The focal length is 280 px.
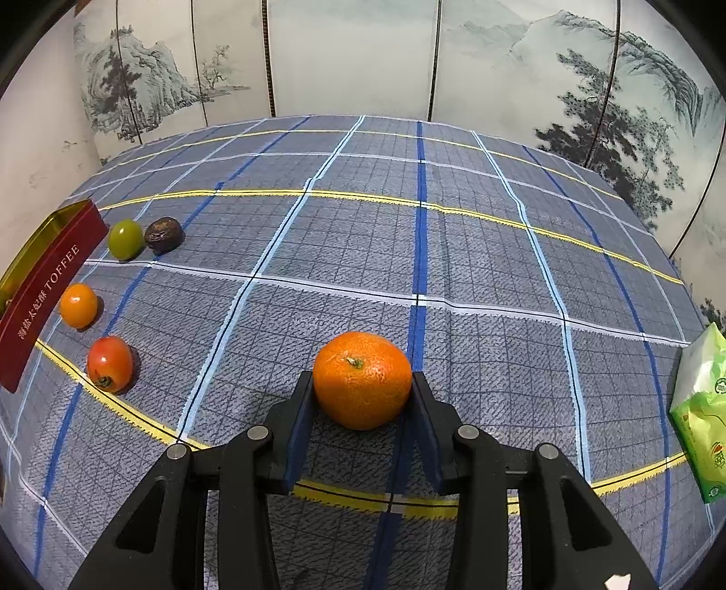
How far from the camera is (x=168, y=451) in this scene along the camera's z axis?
6.0cm

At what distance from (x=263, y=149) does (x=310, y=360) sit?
12.97 inches

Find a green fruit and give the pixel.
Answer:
(124, 239)

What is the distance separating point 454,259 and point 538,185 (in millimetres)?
231

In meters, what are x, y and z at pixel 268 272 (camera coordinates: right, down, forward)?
(-0.059, -0.023, 0.174)

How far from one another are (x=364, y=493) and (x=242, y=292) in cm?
13.2

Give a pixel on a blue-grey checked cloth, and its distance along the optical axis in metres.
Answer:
(408,254), 0.184 metres

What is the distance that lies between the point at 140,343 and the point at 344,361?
0.139 meters

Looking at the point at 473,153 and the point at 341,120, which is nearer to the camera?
the point at 473,153

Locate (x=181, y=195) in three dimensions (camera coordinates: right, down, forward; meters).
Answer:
(-0.206, -0.129, 0.253)

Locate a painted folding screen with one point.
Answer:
(363, 59)

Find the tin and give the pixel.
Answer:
(46, 281)

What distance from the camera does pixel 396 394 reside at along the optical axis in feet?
0.327

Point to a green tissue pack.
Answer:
(701, 408)

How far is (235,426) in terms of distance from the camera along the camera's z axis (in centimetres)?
11.3

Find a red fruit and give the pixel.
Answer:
(108, 362)

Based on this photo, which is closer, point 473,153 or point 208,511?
point 208,511

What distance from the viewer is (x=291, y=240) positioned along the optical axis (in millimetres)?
194

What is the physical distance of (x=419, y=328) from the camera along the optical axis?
0.148 metres

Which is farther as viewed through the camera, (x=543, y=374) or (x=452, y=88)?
(x=452, y=88)

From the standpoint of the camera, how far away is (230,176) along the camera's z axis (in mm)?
272

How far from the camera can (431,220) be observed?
0.211m

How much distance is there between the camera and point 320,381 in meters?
0.102
